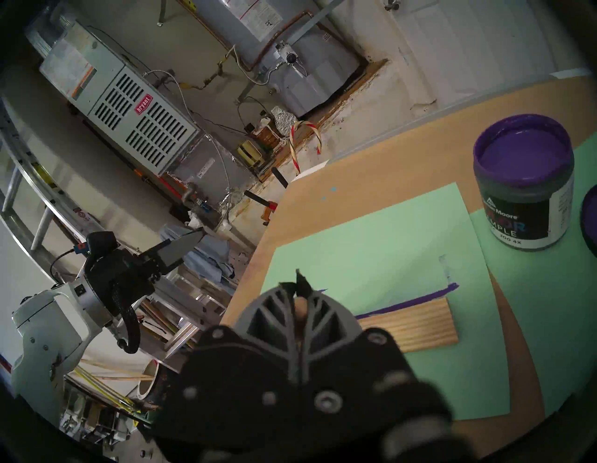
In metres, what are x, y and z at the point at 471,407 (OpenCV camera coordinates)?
(0.111, 0.115, 0.109)

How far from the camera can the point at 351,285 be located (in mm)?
239

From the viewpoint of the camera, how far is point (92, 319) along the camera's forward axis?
0.787 ft

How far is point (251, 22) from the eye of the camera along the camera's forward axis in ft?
3.797

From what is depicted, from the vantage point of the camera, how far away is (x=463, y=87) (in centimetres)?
106.1

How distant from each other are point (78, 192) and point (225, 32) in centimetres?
130.4

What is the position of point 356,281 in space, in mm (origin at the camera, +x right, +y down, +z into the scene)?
(65, 59, 237)

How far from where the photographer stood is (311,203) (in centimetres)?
41.0

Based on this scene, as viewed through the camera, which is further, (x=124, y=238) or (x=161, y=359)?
(x=124, y=238)

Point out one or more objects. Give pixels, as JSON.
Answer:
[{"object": "handle", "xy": [300, 307]}]

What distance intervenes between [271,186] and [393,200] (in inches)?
45.97

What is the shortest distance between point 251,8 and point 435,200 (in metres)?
1.558

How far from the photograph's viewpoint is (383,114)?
4.676 feet

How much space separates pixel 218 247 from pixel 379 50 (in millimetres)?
1575

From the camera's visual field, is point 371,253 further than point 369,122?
No

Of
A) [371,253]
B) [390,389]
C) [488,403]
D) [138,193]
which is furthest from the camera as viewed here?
[138,193]

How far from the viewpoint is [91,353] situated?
1.379 metres

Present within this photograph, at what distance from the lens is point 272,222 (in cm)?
46.8
